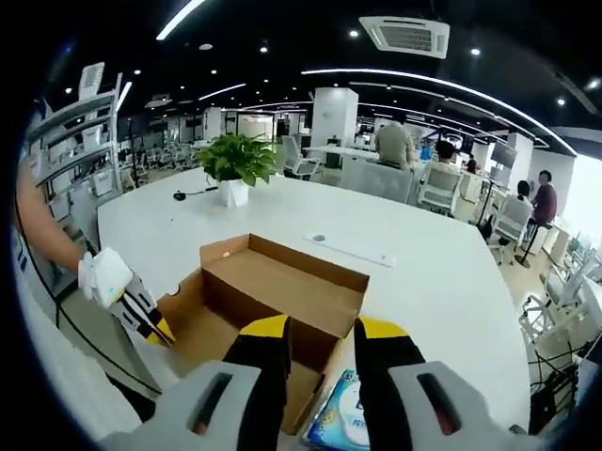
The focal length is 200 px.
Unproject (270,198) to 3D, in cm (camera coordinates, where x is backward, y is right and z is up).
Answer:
(-94.4, -22.3, 15.2)

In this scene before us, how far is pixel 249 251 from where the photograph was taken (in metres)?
0.459

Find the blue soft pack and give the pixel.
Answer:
(343, 418)

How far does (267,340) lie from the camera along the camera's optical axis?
0.079 meters

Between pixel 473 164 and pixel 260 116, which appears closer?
pixel 473 164

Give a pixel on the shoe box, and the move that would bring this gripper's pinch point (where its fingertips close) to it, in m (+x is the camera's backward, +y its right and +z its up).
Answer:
(282,291), offset (-0.207, -0.070, -0.054)

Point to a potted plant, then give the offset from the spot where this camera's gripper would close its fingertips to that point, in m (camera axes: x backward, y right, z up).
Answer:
(235, 164), offset (-0.589, -0.333, 0.315)

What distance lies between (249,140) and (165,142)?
6.599 m

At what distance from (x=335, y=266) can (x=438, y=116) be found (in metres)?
6.572

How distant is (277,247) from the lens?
443 mm

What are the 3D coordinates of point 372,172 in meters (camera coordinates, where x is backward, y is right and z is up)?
(-1.280, 0.387, 0.393)

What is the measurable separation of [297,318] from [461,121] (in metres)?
6.959

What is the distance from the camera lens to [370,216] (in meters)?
0.840

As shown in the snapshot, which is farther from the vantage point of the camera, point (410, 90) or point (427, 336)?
point (410, 90)

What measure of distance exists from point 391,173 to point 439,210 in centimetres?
142.4

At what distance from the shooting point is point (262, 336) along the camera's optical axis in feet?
0.269

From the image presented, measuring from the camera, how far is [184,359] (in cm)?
23.8

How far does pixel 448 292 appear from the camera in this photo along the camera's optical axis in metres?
0.436

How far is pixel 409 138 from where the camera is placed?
2238mm

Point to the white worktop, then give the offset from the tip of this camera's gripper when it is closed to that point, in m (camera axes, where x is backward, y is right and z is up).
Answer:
(423, 263), offset (-0.424, 0.325, -0.050)

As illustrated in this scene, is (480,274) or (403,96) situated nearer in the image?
(480,274)
